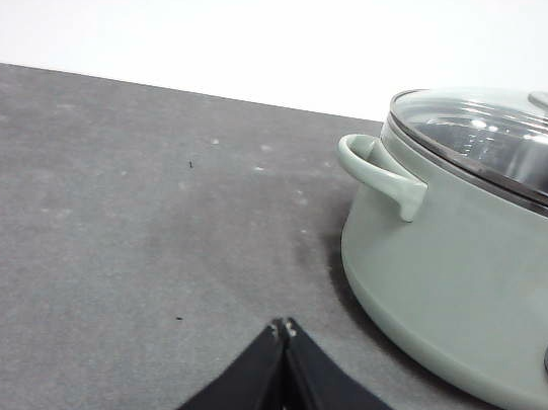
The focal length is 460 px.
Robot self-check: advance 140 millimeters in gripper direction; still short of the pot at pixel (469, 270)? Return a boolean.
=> false
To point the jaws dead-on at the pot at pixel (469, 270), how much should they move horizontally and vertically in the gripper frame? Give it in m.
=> It's 0.100 meters right and 0.030 meters down.
